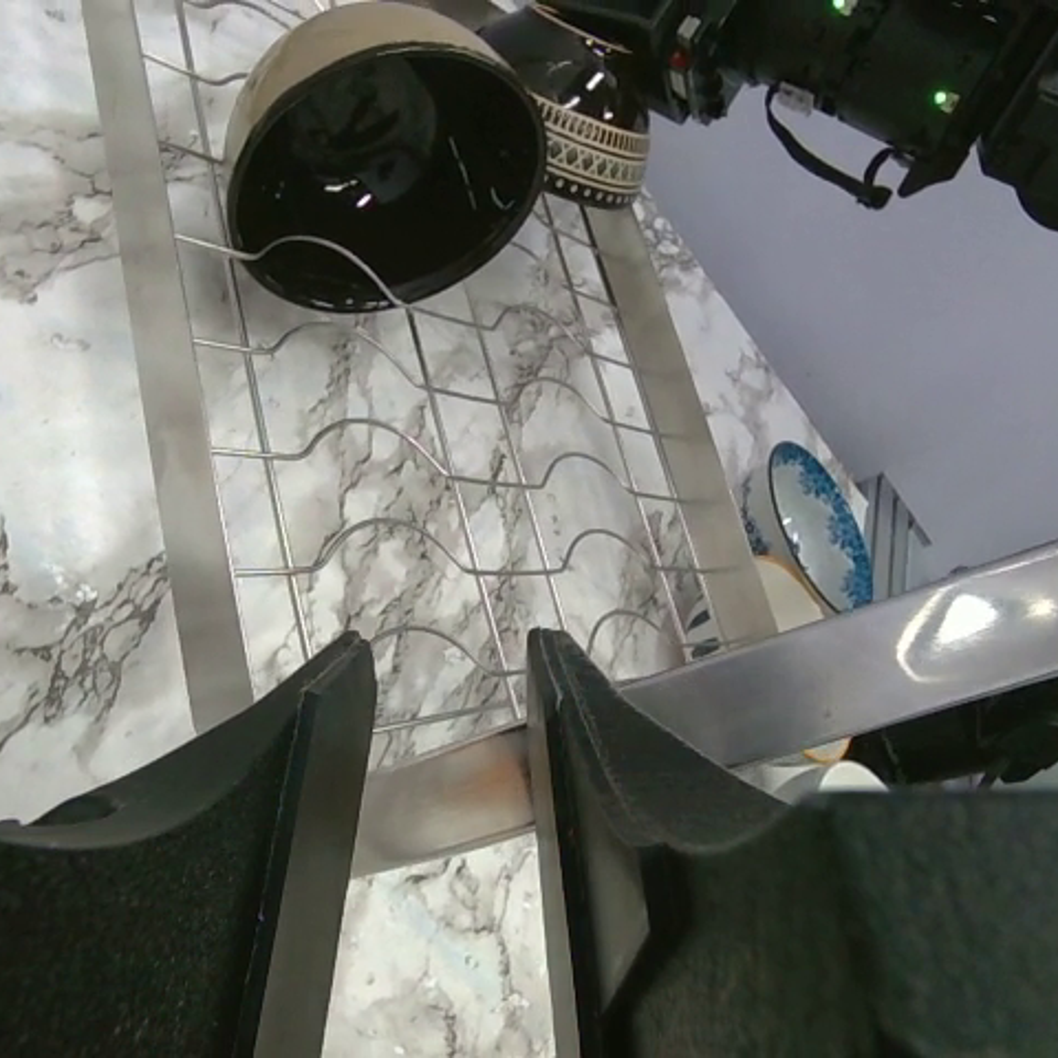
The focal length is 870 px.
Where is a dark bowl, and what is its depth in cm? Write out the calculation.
Location: (386, 142)
Edge pixels: (230, 157), (543, 157)
Size in the image = 543 − 230 = 313 px
Real size ≈ 10.7 cm
Distance from the camera = focal length × real size ÷ size in the image = 870 × 10.7 ÷ 313 = 29.7 cm
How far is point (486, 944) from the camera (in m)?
0.314
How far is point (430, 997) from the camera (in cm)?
28.9
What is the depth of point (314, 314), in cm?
37.6
